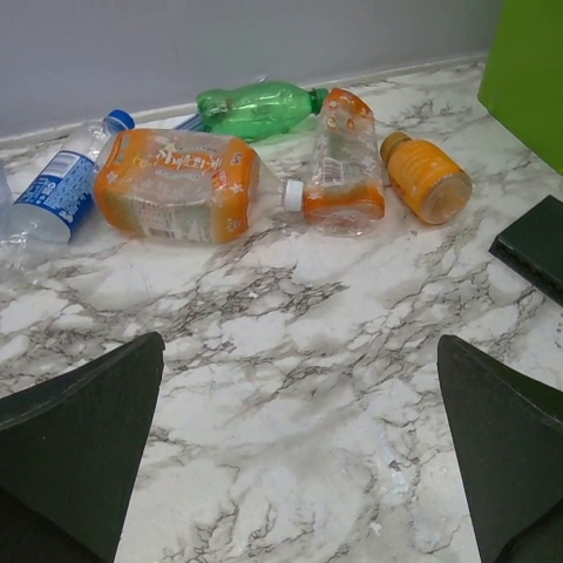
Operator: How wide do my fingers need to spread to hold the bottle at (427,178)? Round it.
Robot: 6 centimeters
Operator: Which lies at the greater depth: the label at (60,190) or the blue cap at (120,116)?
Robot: the blue cap
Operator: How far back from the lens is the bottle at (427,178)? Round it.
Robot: 46 centimeters
